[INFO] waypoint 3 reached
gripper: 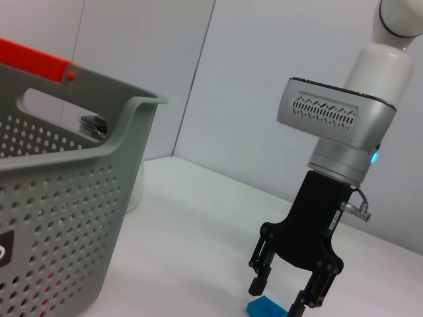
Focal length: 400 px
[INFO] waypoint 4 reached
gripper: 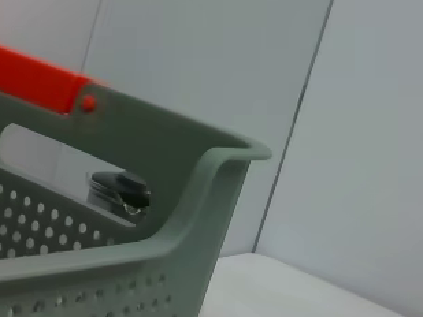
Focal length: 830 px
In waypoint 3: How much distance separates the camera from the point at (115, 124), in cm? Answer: 37.0 cm.
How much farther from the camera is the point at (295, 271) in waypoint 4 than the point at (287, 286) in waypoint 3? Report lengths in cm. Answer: 45.7 cm.
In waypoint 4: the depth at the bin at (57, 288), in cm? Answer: 25.9 cm.
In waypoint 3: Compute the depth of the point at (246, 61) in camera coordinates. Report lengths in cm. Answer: 87.9 cm.
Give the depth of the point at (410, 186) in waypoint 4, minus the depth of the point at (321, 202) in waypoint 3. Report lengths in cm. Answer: 53.9 cm.
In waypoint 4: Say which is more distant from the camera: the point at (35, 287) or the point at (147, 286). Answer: The point at (147, 286).
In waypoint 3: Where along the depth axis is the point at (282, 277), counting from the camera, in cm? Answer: 52.2 cm.
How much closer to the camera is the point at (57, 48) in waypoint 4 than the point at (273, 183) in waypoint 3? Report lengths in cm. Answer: 28.9 cm.
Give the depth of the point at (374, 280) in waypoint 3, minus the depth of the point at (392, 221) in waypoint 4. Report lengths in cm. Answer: -31.5 cm.
